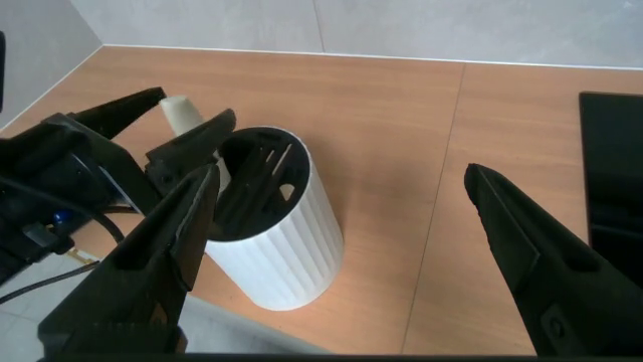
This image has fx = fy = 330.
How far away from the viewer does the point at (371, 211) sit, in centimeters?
48.8cm, roughly.

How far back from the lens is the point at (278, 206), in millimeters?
The point at (278, 206) sits about 328mm away.

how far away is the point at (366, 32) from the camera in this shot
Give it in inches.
Close to 25.9in.

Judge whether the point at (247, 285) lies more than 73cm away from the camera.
no

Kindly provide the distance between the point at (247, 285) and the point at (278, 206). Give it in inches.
Around 4.3in, point to point.

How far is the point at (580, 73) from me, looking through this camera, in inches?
The camera is 22.2in from the point at (580, 73).

